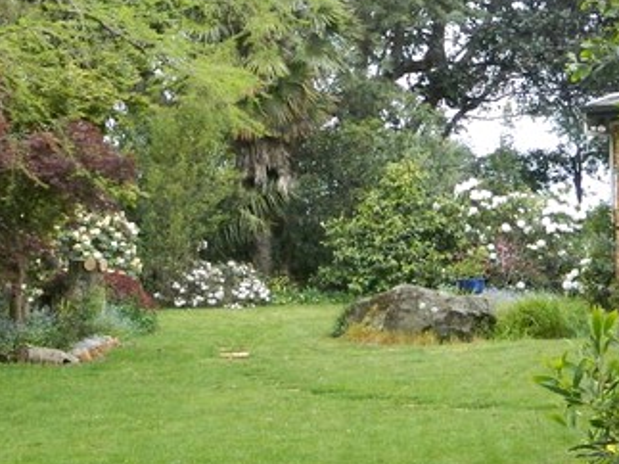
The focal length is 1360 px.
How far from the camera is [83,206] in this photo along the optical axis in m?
16.0

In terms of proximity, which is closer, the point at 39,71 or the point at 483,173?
the point at 39,71

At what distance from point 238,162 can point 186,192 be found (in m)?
2.98

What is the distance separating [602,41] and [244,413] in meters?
6.00

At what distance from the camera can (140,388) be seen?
1297cm

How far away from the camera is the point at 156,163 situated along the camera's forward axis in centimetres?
2467

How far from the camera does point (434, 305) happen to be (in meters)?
17.5

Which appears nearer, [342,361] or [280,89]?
[342,361]

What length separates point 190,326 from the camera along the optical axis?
20.2 m

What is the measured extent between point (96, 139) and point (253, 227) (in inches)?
464

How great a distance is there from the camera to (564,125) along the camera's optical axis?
36452mm

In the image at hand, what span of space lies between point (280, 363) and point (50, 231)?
9.98ft

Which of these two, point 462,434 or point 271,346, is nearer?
point 462,434

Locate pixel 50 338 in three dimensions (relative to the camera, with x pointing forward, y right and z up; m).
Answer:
(15.60, -2.98, -1.22)

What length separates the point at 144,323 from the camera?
19402 mm

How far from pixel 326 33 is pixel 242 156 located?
2.99 metres

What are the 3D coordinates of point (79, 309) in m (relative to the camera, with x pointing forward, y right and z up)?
(16.64, -2.82, -0.95)

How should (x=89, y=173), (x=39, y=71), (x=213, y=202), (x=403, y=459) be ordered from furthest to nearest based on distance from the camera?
(x=213, y=202) > (x=89, y=173) > (x=39, y=71) > (x=403, y=459)

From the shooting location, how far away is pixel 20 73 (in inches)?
454

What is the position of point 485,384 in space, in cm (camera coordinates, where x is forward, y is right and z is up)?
(1271, 165, -143)

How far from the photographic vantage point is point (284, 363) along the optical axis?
598 inches

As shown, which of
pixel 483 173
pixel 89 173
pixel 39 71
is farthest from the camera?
pixel 483 173

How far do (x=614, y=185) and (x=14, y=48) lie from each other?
11.4 meters
